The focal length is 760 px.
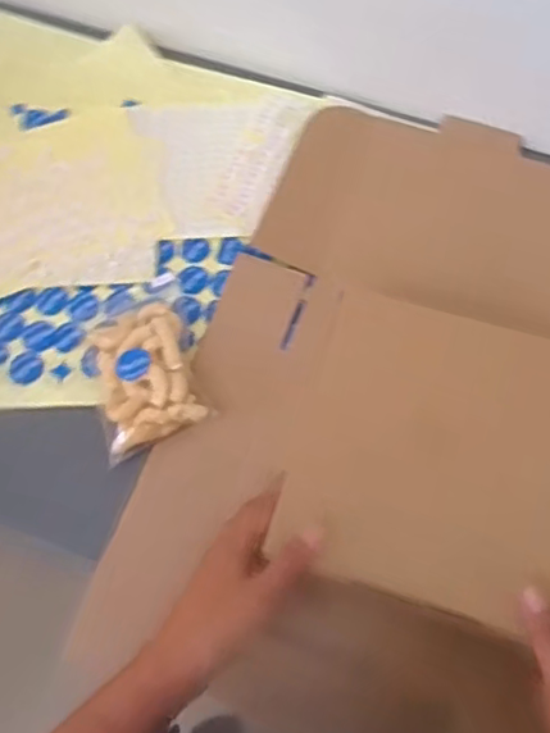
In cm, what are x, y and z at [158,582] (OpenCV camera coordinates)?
(-8.6, 15.6, 61.6)

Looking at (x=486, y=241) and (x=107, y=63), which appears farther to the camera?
(x=107, y=63)

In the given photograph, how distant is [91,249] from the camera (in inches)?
27.36

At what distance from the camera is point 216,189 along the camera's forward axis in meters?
0.718

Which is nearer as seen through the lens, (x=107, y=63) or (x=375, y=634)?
(x=375, y=634)

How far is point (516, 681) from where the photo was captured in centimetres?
58.0

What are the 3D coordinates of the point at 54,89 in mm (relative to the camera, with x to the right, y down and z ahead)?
(-236, -299, 785)

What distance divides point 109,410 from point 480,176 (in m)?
0.402

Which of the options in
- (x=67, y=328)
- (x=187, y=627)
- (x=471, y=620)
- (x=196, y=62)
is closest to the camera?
(x=187, y=627)

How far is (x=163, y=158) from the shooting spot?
733 millimetres

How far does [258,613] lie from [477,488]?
0.680ft

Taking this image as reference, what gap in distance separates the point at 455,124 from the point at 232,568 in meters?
0.479

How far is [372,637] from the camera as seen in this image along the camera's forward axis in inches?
24.34

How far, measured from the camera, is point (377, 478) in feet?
2.086

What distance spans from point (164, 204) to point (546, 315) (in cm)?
36.6

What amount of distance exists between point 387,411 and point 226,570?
0.197 m

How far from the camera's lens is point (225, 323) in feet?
2.223

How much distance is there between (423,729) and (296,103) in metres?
0.565

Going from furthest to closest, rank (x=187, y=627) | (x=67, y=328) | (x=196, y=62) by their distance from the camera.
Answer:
(x=196, y=62) → (x=67, y=328) → (x=187, y=627)

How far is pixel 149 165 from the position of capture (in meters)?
0.730

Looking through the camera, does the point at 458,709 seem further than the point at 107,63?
No

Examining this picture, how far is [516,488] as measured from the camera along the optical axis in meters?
0.600

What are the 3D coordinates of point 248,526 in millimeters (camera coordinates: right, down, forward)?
(-17, 101, 535)
